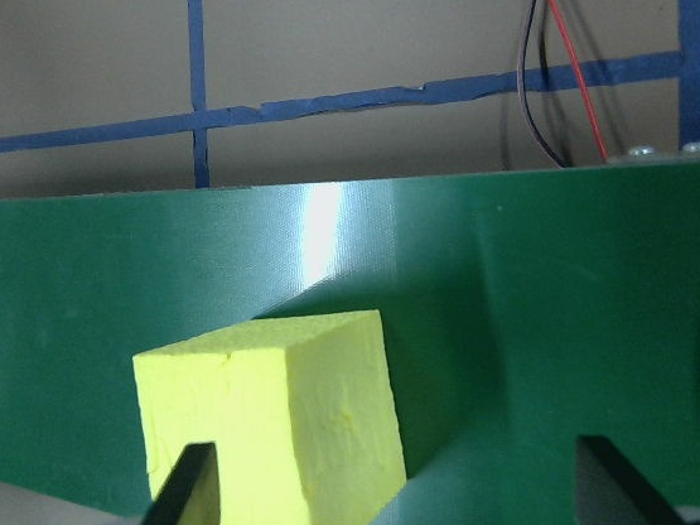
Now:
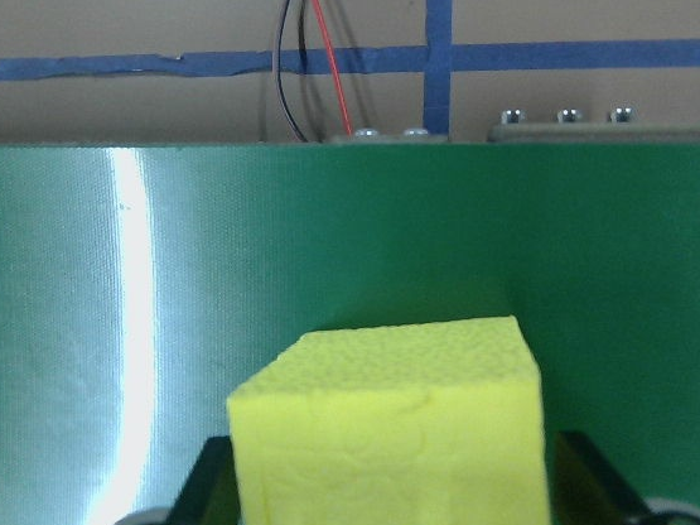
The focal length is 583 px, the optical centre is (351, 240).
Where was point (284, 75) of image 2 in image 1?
[528, 94]
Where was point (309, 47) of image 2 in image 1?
[551, 64]
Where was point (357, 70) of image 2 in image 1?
[603, 82]
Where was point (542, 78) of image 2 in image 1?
out of view
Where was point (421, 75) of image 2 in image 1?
[675, 80]
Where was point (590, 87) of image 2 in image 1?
out of view
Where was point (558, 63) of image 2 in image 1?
out of view
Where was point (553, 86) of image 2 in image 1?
out of view
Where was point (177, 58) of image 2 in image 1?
[419, 88]
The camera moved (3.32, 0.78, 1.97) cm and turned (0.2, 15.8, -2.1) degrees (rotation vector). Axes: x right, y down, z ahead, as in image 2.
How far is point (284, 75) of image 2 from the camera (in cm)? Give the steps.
Match in image 1: (528, 94)
Lens distortion: small
Without the rotation = (528, 94) rotated by (-0.2, -15.8, 2.1) degrees = (367, 106)
Disparity in x = 367 - 284 = 83 px
Pixels from centre = 367 - 351 = 16 px
Depth = (focal length * move right - pixels from centre * move ahead) / disparity = (583 * 3.32 - 16 * 1.97) / 83 = (1935.56 - 31.52) / 83 = 1904.04 / 83 = 22.9 cm
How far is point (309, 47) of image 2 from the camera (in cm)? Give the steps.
Match in image 1: (551, 64)
Lens distortion: small
Without the rotation = (551, 64) rotated by (-0.2, -15.8, 2.1) degrees = (389, 80)
Disparity in x = 389 - 309 = 80 px
Pixels from centre = 389 - 351 = 38 px
Depth = (focal length * move right - pixels from centre * move ahead) / disparity = (583 * 3.32 - 38 * 1.97) / 80 = (1935.56 - 74.86) / 80 = 1860.7 / 80 = 23.3 cm
